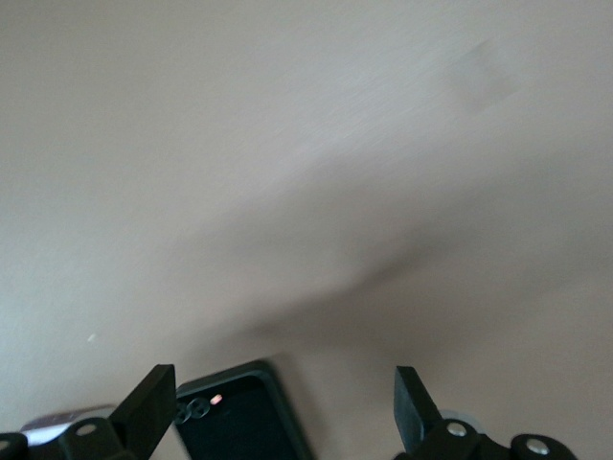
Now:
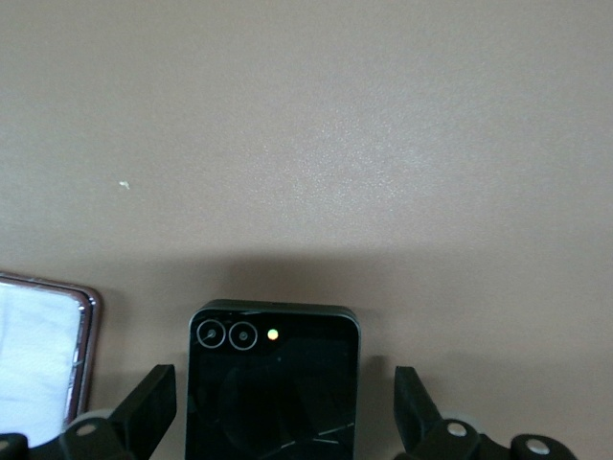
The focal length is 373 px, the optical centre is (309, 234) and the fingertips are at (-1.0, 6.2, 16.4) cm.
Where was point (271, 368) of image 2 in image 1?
[225, 420]
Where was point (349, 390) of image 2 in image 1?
[276, 417]
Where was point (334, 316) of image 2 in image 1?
[245, 376]
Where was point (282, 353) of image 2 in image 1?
[226, 409]
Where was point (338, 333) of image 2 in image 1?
[254, 384]
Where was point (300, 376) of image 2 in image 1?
[244, 418]
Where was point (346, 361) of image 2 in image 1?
[266, 400]
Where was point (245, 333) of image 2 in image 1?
[200, 404]
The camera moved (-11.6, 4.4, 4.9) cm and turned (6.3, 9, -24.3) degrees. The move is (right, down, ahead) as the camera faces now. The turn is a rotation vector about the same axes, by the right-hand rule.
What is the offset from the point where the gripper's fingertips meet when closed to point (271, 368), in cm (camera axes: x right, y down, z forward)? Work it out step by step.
Same point in image 1: (225, 420)
Lens distortion: small
Corrected for the turn = (225, 420) rotated by (-6.3, -9, 24.3) degrees = (66, 416)
Disparity in x = 66 - 271 = -205 px
Pixels from centre = 66 - 309 = -243 px
Depth = (focal length * move right - pixels from centre * move ahead) / disparity = (373 * (-11.6) - (-243) * 4.9) / (-205) = (-4326.8 - (-1190.7)) / (-205) = -3136.1 / (-205) = 15.3 cm
Right of the camera = (x - centre x) * depth / focal length = (271 - 309) * 15.3 / 373 = -1.6 cm
Down from the camera = (y - centre y) * depth / focal length = (368 - 234) * 15.3 / 373 = 5.5 cm
Offset = (right, down, depth) - fingertips = (-1.6, 5.5, 15.3) - (-1.0, 6.2, 16.4) = (-0.6, -0.7, -1.1) cm
Between the fingers? yes
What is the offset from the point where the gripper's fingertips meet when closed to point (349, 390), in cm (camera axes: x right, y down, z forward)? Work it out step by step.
Same point in image 1: (276, 417)
Lens distortion: small
Corrected for the turn = (276, 417) rotated by (-6.3, -9, 24.3) degrees = (123, 433)
Disparity in x = 123 - 349 = -226 px
Pixels from centre = 123 - 309 = -186 px
Depth = (focal length * move right - pixels from centre * move ahead) / disparity = (373 * (-11.6) - (-186) * 4.9) / (-226) = (-4326.8 - (-911.4)) / (-226) = -3415.4 / (-226) = 15.1 cm
Right of the camera = (x - centre x) * depth / focal length = (349 - 309) * 15.1 / 373 = 1.6 cm
Down from the camera = (y - centre y) * depth / focal length = (390 - 234) * 15.1 / 373 = 6.3 cm
Offset = (right, down, depth) - fingertips = (1.6, 6.3, 15.1) - (-1.0, 6.2, 16.4) = (2.6, 0.1, -1.3) cm
Between the fingers? maybe
